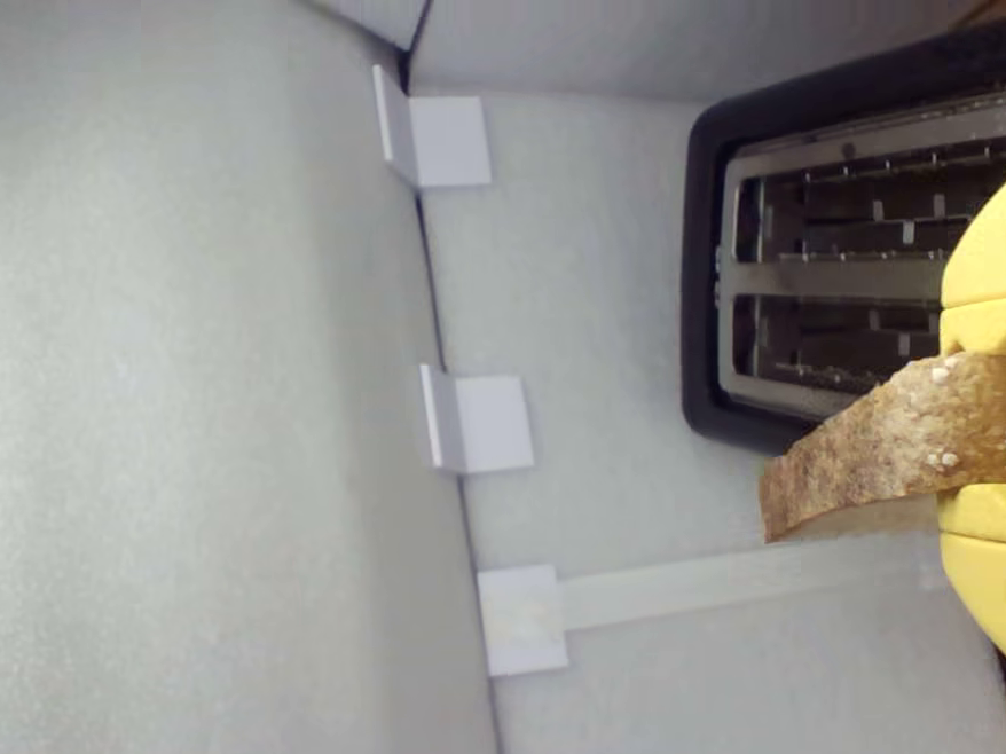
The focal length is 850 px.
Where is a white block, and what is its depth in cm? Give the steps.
Position in the image: (520, 596)
Edges: (516, 569), (529, 672)
Span in the image = √((529 − 516)² + (672 − 569)²) = 104 px
Real span ≈ 7.7 cm
Depth = focal length × real span ÷ span in the image = 850 × 7.7 ÷ 104 = 62.9 cm
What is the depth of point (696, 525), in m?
0.71
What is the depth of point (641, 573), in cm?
68.5
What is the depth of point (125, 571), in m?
0.38
